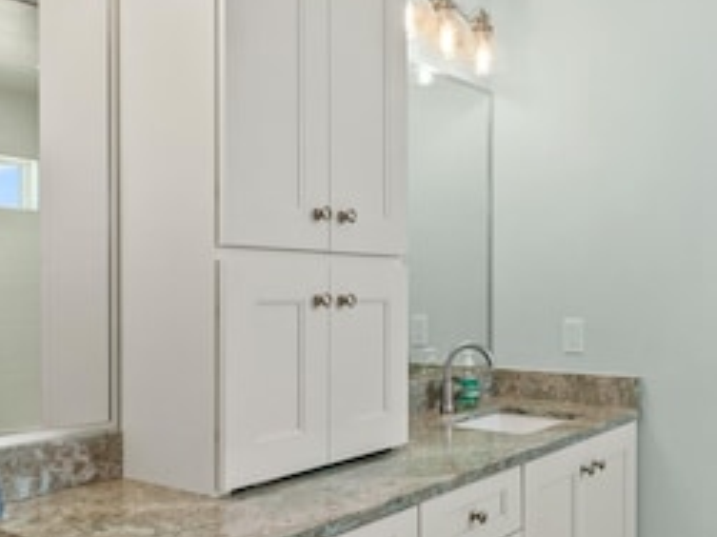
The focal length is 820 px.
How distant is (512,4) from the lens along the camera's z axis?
294 cm

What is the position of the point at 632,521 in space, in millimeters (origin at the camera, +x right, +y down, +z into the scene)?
(874, 804, 2509)

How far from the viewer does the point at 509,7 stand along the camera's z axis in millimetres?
2945

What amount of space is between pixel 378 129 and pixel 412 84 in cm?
79

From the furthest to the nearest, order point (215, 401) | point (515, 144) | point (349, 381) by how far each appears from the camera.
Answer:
point (515, 144), point (349, 381), point (215, 401)

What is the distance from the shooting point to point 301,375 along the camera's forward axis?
1722 mm

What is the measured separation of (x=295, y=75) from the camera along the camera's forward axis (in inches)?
68.0

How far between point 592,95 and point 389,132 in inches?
42.7

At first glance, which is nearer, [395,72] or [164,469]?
[164,469]

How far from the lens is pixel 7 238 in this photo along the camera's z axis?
1.61 m

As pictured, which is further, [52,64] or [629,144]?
[629,144]

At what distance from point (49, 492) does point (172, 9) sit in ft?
3.21

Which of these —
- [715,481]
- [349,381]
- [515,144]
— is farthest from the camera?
[515,144]

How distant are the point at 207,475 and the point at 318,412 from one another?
11.4 inches

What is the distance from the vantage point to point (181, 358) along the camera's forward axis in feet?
5.31

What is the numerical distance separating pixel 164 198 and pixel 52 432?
20.2 inches

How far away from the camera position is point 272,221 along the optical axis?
166 centimetres

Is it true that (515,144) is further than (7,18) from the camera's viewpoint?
Yes

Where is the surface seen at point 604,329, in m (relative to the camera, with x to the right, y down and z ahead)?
(0.83, 0.21, 2.69)

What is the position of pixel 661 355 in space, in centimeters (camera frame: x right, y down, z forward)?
(98, 28, 257)

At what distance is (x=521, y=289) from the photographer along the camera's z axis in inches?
113

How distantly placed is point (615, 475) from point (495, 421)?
399mm

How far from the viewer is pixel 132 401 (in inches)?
67.3
